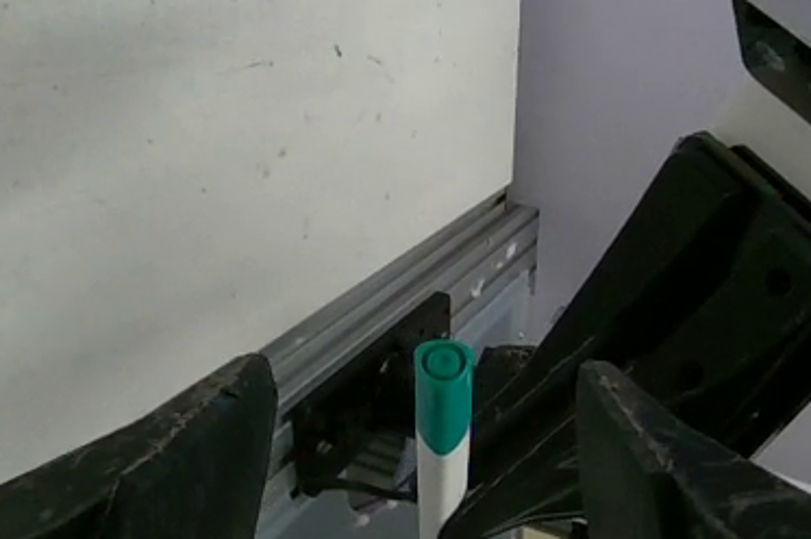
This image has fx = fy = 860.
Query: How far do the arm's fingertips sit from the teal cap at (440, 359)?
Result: ~28 mm
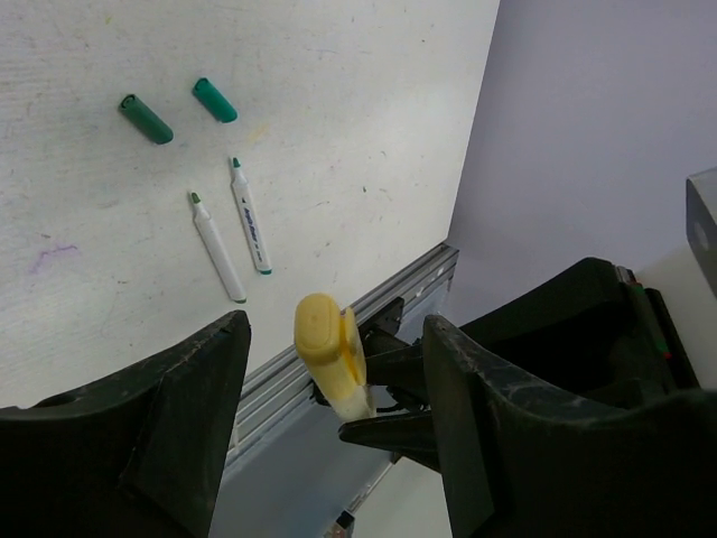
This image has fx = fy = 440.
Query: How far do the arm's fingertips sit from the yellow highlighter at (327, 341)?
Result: ~18 mm
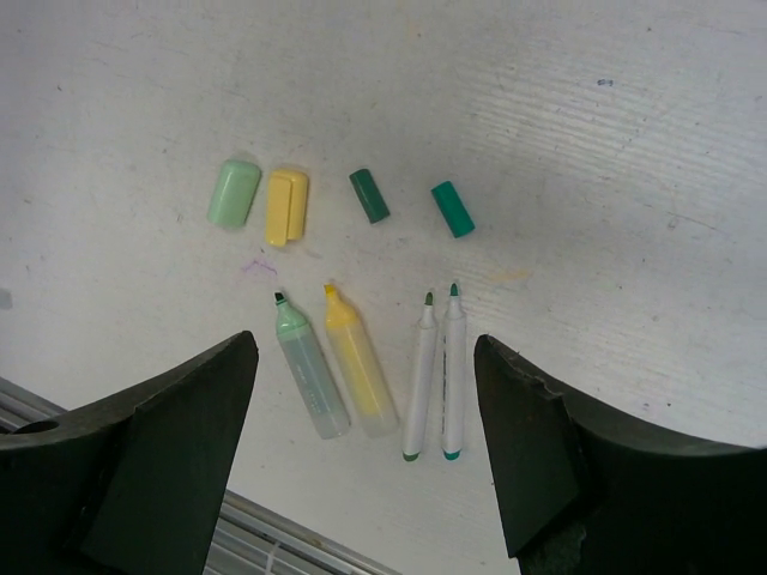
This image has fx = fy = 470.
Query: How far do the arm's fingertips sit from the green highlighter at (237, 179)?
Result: ~178 mm
